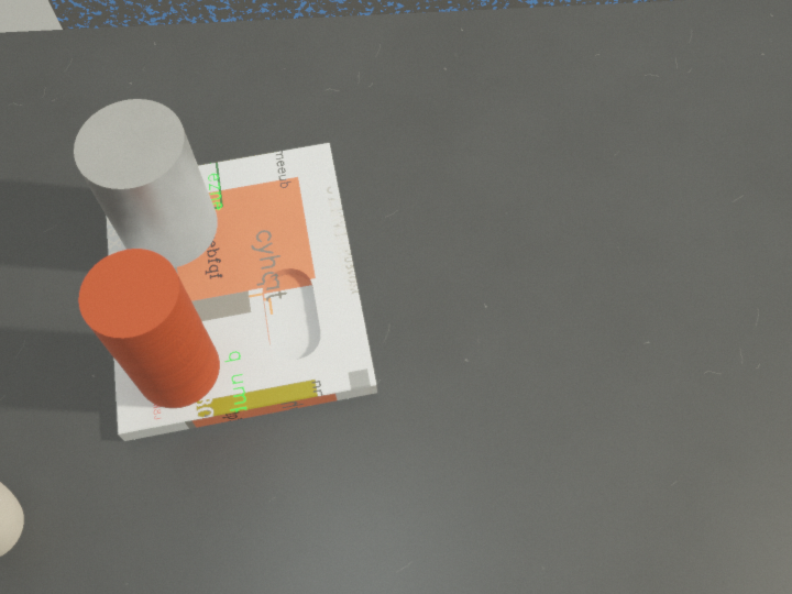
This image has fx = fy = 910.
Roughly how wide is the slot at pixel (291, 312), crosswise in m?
0.022
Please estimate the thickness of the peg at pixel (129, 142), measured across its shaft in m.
0.042
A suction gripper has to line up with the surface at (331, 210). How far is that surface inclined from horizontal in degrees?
0
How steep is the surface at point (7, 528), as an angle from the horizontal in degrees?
87
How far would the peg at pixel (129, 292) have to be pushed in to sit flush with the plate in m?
0.068
